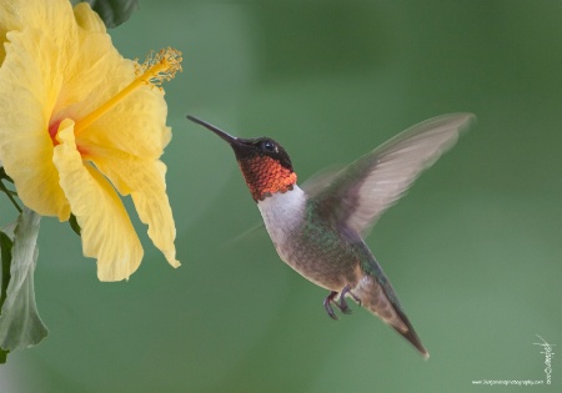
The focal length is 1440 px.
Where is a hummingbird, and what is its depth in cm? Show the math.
Location: (342, 211)
Endpoints: (267, 228), (472, 119)
Size in the image = √((472 − 267)² + (228 − 119)²) = 232 px
Real size ≈ 6.6 cm
Distance = focal length × real size ÷ size in the image = 1440 × 6.6 ÷ 232 = 41.0 cm
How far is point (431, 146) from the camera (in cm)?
39.8
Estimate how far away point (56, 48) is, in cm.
32.9
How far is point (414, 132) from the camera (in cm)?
39.5
